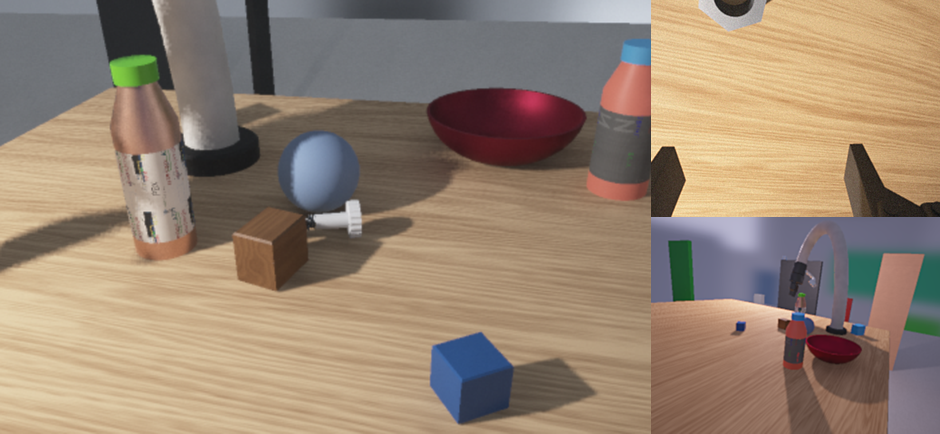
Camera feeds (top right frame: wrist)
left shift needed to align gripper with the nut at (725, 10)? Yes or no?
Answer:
yes
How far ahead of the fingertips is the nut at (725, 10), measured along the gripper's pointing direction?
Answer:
8.8 centimetres
